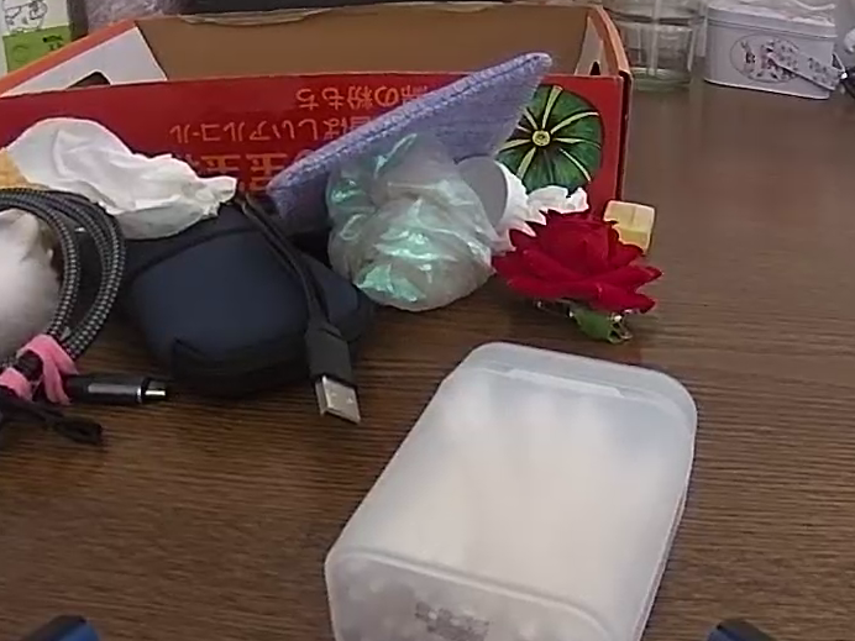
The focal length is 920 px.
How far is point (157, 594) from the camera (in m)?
0.225
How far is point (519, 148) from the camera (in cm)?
39.8
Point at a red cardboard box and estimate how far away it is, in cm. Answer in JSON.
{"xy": [206, 117], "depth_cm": 40.6}
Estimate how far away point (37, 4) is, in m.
0.774
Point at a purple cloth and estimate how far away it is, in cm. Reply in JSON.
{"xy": [400, 121], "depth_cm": 27.9}
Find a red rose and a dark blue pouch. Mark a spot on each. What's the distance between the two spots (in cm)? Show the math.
Red rose: pixel (583, 266), depth ≈ 31.7 cm
Dark blue pouch: pixel (219, 309), depth ≈ 29.6 cm
Gap across the image ≈ 12.5 cm
Depth gap = 31.7 - 29.6 = 2.1 cm
Distance = √(gap across the image² + depth gap²) = √(12.5² + 2.1²) = 12.7 cm
